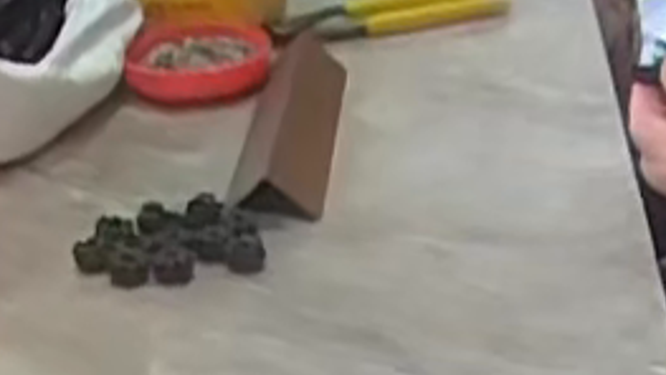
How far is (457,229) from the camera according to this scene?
68.9 cm

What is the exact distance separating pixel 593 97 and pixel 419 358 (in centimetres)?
29.7

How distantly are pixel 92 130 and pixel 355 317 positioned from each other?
9.53 inches

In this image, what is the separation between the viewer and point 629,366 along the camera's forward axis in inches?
22.86

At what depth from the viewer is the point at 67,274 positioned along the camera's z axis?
2.202 ft

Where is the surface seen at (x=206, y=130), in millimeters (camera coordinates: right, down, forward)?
(-73, -33, 842)

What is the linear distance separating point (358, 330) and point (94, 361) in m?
0.112

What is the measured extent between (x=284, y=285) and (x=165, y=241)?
64 mm

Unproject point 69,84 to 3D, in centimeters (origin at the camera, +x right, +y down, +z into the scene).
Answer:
(-14.1, -5.5, 78.0)

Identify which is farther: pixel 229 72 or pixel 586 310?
pixel 229 72

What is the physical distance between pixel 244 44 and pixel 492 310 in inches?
13.06

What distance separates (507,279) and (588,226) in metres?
0.067

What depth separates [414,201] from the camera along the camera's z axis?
0.713 metres

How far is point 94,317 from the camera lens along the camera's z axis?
2.110ft

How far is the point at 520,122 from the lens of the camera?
0.832 m

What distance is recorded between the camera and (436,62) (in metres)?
0.908

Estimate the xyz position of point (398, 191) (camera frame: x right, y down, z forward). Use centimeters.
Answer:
(3.2, 0.2, 72.2)

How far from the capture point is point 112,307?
653 mm

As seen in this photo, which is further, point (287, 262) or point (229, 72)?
point (229, 72)

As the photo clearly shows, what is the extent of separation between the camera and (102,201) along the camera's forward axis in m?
0.750
